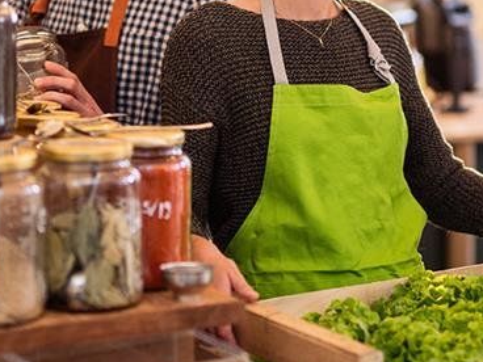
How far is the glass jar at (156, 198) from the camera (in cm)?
168.8
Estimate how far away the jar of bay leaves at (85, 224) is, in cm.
155.7
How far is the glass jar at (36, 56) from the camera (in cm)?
265.6
